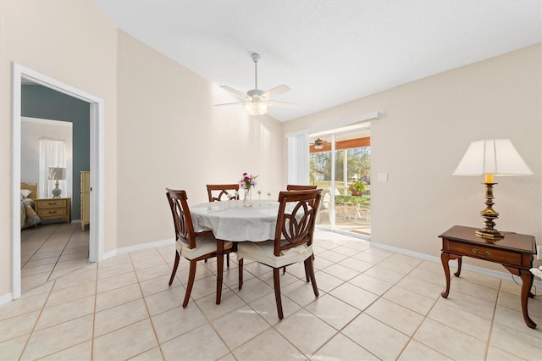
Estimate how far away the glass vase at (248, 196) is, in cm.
240.9
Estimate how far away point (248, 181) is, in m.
2.36
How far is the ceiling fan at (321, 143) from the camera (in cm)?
457.4
